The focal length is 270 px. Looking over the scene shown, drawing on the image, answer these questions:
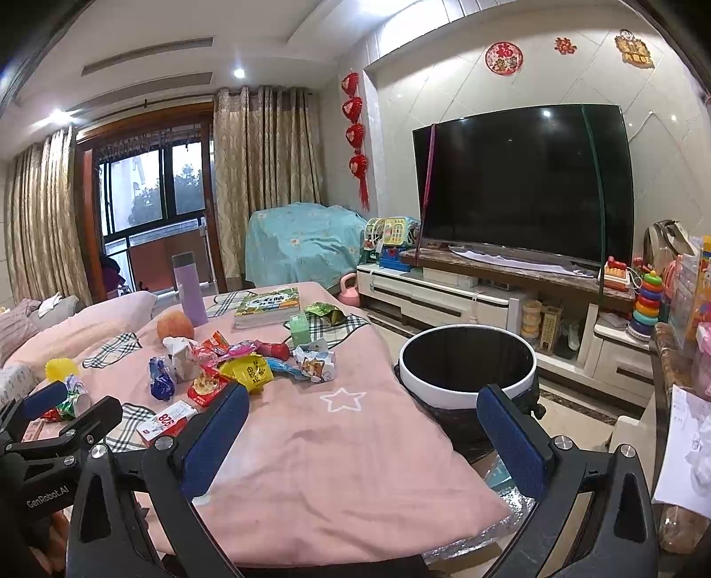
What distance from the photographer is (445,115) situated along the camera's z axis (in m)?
1.383

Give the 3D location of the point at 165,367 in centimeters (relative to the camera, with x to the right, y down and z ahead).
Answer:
(-31.6, 10.1, 35.2)

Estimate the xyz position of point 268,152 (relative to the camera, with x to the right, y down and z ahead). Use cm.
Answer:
(-92.0, -150.9, 229.1)

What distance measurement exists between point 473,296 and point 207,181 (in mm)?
2567

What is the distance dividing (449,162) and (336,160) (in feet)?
5.006

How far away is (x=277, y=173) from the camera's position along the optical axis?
2435mm

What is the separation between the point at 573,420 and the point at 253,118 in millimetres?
3258

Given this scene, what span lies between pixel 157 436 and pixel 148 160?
4378 mm

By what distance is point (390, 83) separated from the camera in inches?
63.43

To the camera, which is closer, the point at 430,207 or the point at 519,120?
the point at 519,120

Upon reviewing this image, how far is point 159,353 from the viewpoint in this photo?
18.99 inches

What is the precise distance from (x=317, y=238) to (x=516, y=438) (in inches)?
78.87

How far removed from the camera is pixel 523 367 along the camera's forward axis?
350mm

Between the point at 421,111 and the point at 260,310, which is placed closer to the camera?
the point at 260,310

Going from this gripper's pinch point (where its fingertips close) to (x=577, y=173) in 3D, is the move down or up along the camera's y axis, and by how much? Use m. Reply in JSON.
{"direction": "up", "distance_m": 0.574}

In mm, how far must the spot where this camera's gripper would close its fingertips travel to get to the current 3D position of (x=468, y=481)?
179

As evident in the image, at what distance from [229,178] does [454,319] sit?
2.296 metres

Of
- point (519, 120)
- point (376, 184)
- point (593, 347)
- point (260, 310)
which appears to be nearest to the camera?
point (260, 310)

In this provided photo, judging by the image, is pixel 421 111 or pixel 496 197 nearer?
pixel 496 197

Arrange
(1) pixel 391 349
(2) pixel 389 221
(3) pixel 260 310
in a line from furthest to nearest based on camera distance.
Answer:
(2) pixel 389 221 > (1) pixel 391 349 > (3) pixel 260 310

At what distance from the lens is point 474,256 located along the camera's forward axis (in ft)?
4.199

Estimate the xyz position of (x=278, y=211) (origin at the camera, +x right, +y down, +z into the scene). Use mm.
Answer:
(-763, -866, 2338)

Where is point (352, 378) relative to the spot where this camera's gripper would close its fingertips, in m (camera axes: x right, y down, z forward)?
(-0.014, 0.068, 0.256)

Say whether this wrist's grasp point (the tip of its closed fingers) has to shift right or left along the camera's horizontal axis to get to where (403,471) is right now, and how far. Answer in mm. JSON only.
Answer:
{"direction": "right", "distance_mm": 39}

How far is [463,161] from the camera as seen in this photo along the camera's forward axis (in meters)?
1.207

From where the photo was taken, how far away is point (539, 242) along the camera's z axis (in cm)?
103.8

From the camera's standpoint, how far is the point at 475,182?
120.2 cm
